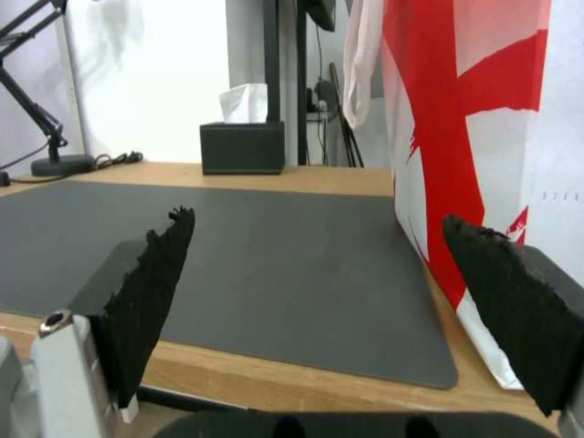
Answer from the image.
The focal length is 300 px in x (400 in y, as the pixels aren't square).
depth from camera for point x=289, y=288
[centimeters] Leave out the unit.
31.0
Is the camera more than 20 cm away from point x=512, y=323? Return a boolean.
False
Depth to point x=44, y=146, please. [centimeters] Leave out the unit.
98.7
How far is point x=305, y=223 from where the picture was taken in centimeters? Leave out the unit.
46.1
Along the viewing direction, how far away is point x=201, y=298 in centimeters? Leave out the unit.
29.8
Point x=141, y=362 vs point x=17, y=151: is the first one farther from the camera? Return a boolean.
False
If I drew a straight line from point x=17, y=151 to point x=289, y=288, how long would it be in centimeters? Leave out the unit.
119.9
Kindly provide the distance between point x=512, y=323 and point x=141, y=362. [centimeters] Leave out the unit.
11.2
